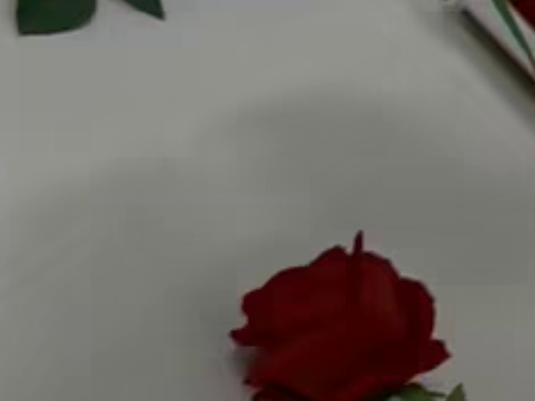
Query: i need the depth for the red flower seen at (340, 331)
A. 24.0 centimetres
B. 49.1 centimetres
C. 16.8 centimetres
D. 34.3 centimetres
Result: D
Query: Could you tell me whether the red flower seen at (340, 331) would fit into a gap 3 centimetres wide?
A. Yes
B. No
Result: B
